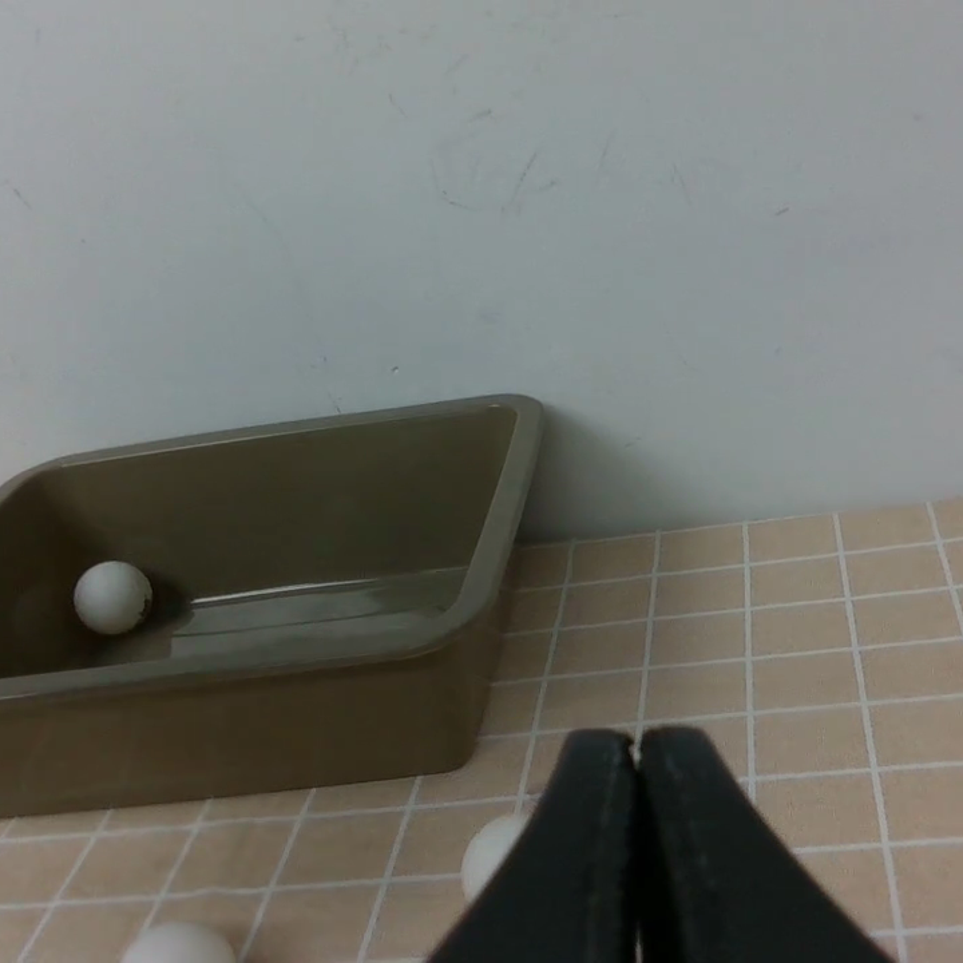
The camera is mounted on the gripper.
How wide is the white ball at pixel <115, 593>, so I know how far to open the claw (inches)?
Roughly 1.5 inches.
